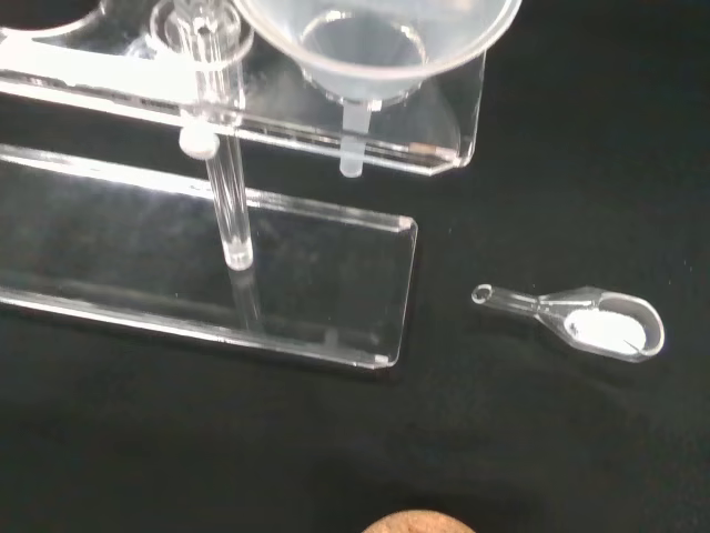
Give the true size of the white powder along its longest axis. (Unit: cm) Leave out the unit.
4.5
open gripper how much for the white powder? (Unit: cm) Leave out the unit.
2.1
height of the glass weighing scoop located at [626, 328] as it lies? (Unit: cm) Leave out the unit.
2.1
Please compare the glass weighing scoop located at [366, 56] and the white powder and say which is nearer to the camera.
glass weighing scoop
